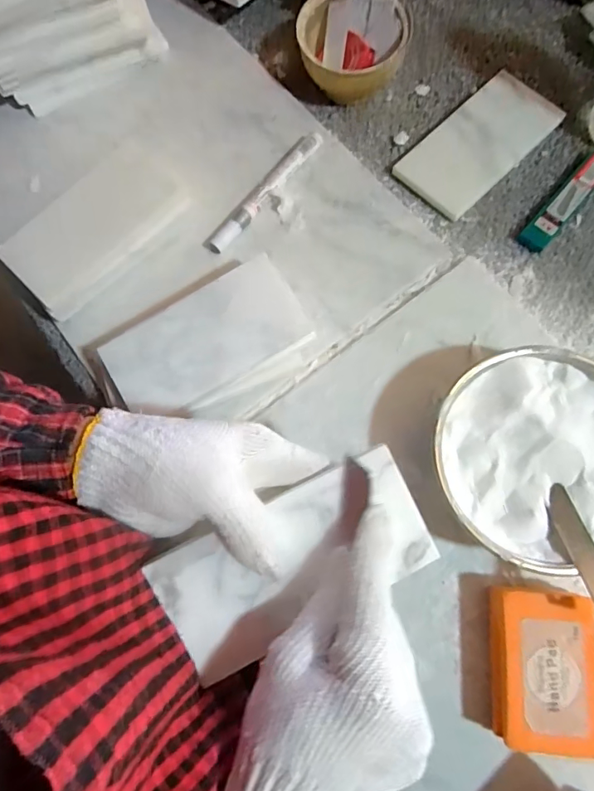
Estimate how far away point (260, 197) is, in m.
0.436
